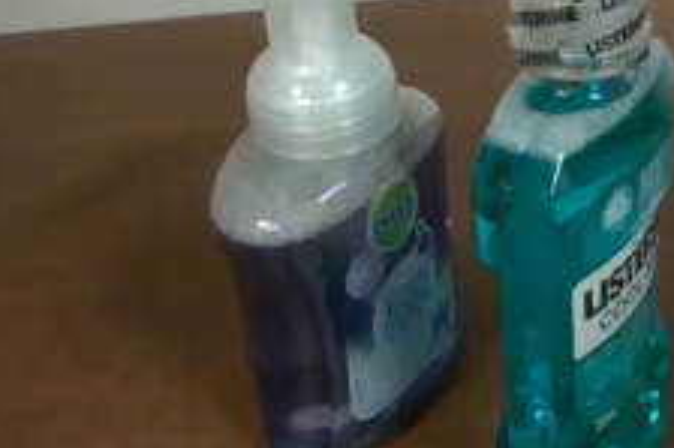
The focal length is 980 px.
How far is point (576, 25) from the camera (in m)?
0.209
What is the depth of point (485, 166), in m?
0.220
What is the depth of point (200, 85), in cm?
54.6
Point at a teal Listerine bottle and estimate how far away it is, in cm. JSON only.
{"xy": [576, 157], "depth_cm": 21.1}
